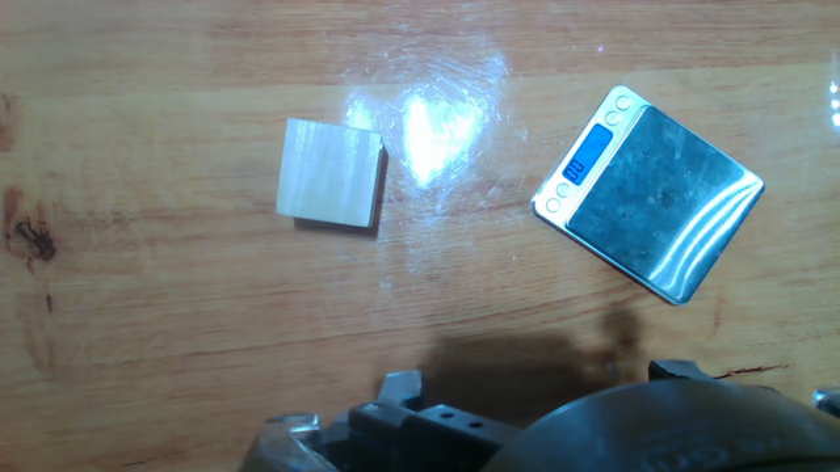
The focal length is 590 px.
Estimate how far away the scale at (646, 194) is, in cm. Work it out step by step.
Actual size ≈ 12.6 cm
Edge pixels: (573, 145), (724, 248)
Size in pixels = √((724 − 573)² + (248 − 145)²) = 183 px
Depth = focal length × actual size ÷ size in pixels = 590 × 12.6 ÷ 183 = 40.6 cm
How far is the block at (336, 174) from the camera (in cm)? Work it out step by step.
Actual size ≈ 6.1 cm
Edge pixels: (282, 166), (378, 181)
Size in pixels = √((378 − 282)² + (181 − 166)²) = 97 px
Depth = focal length × actual size ÷ size in pixels = 590 × 6.1 ÷ 97 = 37.1 cm
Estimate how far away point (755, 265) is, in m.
0.43
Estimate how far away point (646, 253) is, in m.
0.41
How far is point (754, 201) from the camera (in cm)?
41.5
